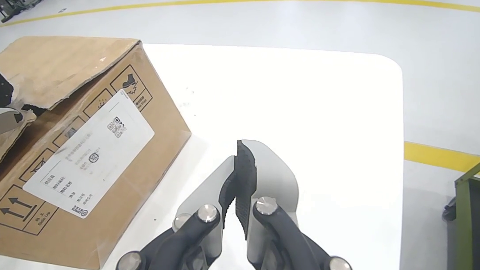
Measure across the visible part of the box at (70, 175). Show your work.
True size ≈ 26.2 cm
Edge pixels: (56, 264), (94, 38)
Size in the image = √((94 − 56)² + (264 − 38)²) = 229 px
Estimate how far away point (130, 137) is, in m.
0.256
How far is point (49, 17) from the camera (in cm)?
284.1
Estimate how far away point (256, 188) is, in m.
0.096
